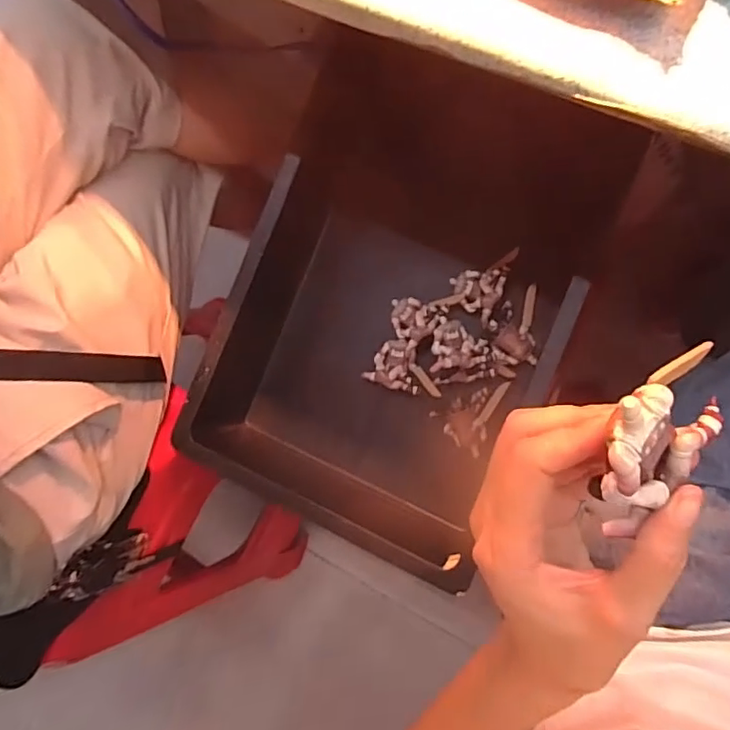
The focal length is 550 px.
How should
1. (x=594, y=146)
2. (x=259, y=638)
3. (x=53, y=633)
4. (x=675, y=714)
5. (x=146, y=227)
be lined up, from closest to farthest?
(x=675, y=714) → (x=594, y=146) → (x=146, y=227) → (x=53, y=633) → (x=259, y=638)

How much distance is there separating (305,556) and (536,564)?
3.169 feet

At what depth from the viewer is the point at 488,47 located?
0.809ft

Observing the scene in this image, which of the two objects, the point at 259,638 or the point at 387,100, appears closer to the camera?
the point at 387,100

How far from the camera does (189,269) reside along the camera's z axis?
0.659 meters

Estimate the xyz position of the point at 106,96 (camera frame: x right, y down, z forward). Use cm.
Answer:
(-20.8, -22.8, 48.5)

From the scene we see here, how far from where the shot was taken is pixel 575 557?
0.780 ft

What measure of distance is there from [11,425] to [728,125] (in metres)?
0.490

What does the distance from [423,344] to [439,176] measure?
0.175 metres

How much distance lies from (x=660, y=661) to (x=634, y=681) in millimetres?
21

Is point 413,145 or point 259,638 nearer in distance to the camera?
point 413,145

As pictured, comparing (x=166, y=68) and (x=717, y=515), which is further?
(x=166, y=68)

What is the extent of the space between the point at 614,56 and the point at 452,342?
32.0cm

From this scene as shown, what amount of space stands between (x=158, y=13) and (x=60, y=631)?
596 mm

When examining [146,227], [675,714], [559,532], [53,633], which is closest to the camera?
[559,532]

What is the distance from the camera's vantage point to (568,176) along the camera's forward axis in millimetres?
519

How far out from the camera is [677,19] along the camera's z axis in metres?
0.216

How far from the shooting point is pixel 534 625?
0.203 m

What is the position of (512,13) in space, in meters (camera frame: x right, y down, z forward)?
(0.071, -0.169, 0.240)

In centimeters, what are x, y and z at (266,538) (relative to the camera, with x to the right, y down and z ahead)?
(-13.5, 26.0, 91.5)

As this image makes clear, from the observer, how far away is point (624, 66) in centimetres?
22.3

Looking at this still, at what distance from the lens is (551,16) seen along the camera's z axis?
23.4cm

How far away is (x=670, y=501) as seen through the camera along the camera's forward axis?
0.178m
